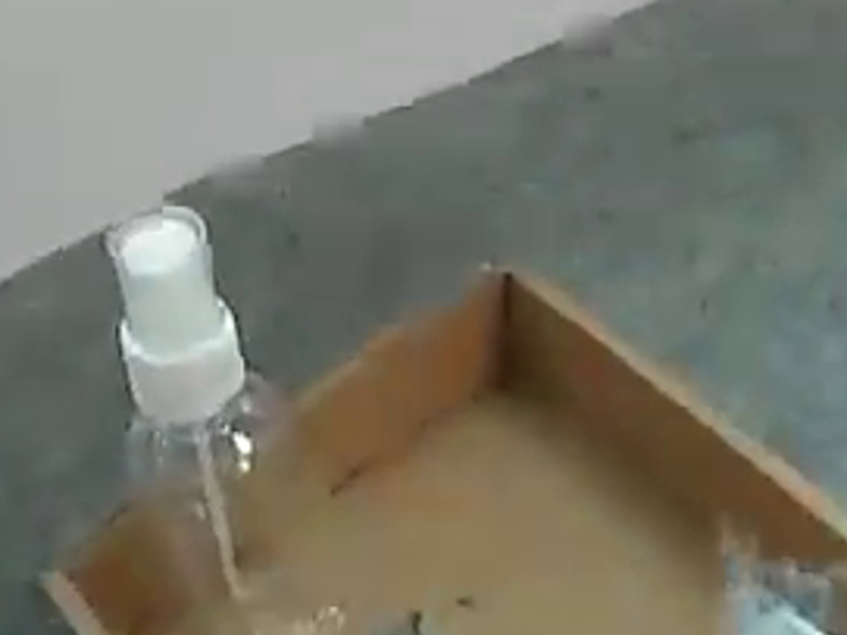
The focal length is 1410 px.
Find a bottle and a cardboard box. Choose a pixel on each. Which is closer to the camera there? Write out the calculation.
Bottle: at (223, 473), depth ~ 31.1 cm
Cardboard box: at (536, 489), depth ~ 39.6 cm
Comparison: 31.1 < 39.6
Answer: bottle
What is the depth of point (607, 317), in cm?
43.4
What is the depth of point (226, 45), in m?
0.464
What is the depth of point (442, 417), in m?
0.415
